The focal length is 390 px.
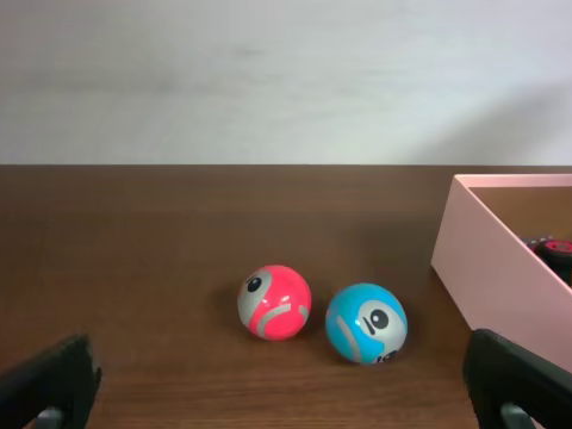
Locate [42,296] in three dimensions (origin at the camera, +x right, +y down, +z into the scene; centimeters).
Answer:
(-22.3, 7.5, 35.0)

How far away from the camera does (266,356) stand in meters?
0.298

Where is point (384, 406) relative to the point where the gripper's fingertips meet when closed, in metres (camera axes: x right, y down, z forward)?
(0.068, 0.098, 0.168)

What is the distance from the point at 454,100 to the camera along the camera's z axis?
0.587 metres

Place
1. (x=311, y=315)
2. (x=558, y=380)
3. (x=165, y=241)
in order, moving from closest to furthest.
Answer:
(x=558, y=380) → (x=311, y=315) → (x=165, y=241)

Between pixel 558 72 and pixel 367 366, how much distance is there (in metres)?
0.550

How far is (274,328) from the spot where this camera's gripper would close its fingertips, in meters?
0.199

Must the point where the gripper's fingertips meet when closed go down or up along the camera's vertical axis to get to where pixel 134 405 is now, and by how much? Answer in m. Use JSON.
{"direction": "down", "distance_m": 0.096}

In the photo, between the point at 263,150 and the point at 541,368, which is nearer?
the point at 541,368

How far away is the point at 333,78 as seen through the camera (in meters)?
0.565

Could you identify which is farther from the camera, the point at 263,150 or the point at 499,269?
the point at 263,150

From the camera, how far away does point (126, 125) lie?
58.8cm

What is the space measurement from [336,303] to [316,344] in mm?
48

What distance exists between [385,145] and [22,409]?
0.607 metres

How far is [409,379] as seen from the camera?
28.2 cm

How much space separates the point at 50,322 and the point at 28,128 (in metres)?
0.395

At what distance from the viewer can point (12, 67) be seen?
541mm

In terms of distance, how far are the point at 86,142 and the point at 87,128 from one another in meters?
0.024

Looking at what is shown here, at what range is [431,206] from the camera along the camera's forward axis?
1.685 ft

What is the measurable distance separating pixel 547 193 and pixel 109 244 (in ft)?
1.471

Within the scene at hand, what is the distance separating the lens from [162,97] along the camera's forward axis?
22.43 inches

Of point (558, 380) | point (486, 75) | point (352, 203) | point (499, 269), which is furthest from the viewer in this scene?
point (486, 75)

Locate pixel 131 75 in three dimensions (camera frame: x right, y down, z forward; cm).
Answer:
(-22.2, -19.9, 55.3)

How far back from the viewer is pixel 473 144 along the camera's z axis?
0.624m

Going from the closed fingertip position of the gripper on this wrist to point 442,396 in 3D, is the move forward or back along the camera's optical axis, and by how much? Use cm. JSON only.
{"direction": "forward", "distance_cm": 17.5}

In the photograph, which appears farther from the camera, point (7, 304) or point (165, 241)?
point (165, 241)

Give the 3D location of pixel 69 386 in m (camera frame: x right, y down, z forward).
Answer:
(-0.047, 0.038, 0.083)
